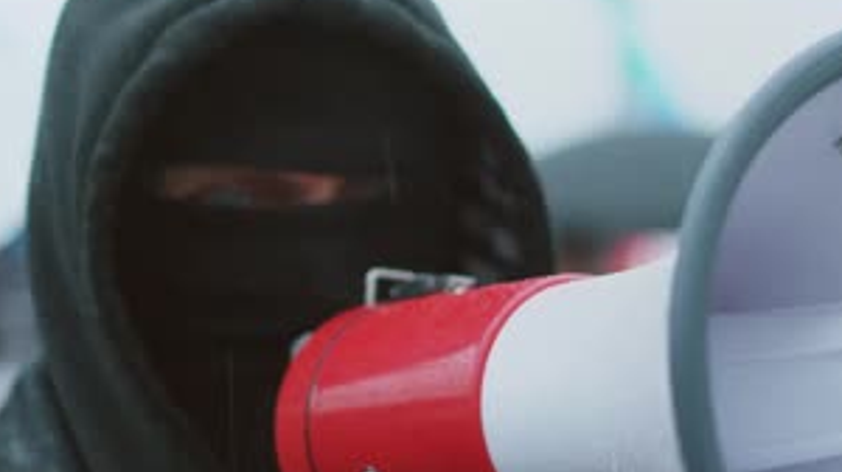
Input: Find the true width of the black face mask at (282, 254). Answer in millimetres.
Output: The black face mask at (282, 254): about 179 mm.
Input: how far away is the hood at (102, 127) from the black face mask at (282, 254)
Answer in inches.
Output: ~4.5 in
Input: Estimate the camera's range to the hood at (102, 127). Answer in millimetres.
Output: 1331 mm, roughly.
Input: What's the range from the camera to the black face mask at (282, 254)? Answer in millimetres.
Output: I'd estimate 1365 mm.
